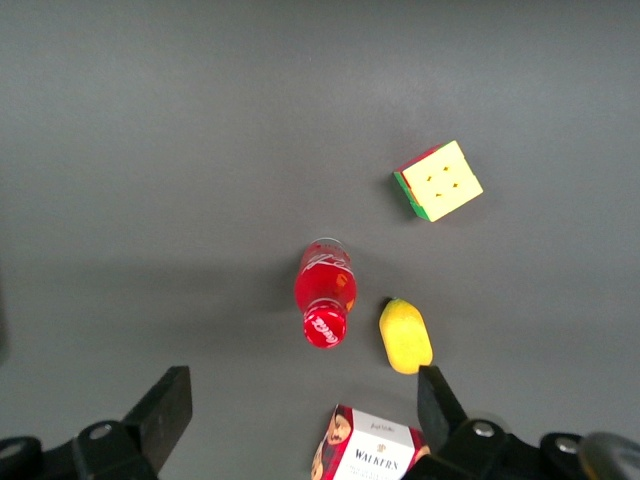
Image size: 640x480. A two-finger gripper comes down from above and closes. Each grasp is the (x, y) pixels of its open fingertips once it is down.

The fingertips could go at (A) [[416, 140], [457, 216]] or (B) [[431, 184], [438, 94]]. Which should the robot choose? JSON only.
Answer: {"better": "A", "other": "finger_hits_object"}

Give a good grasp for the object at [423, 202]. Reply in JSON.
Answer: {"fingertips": [[420, 143], [446, 218]]}

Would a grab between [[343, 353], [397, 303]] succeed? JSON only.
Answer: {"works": false, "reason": "finger_hits_object"}

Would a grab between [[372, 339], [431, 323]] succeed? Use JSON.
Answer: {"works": true}

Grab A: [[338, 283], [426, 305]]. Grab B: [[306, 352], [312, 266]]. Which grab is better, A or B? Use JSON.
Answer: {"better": "B", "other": "slips"}

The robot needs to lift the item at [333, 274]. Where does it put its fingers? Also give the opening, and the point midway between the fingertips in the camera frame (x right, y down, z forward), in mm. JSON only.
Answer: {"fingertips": [[288, 294], [364, 314]], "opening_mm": 56, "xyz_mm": [1, 46, 274]}

